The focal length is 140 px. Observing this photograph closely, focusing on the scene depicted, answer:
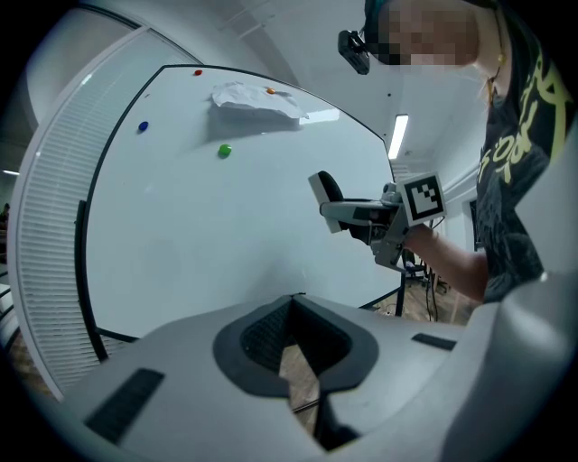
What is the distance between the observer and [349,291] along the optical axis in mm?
376

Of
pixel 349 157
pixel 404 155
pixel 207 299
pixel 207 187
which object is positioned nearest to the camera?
pixel 207 299

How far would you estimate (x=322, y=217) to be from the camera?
0.363 m

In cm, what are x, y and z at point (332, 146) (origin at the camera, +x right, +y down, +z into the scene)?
(15.2, -28.8, 41.9)

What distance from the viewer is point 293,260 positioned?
1.031 feet

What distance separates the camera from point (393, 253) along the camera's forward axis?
175mm

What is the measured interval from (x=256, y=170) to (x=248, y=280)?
24.9 cm

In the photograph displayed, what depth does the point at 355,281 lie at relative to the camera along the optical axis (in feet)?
1.281

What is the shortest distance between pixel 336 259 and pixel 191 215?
0.372 meters

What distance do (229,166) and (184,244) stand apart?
193 millimetres

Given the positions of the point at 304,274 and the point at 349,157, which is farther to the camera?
the point at 349,157

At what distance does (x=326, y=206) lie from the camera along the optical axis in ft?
0.705

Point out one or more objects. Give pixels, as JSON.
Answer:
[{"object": "crumpled paper", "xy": [255, 97]}]

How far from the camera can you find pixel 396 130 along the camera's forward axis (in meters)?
1.492

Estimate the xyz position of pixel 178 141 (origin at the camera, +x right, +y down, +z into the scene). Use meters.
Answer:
(-0.256, -0.204, 0.229)

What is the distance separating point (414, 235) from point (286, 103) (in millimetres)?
513

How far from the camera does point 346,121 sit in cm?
48.7
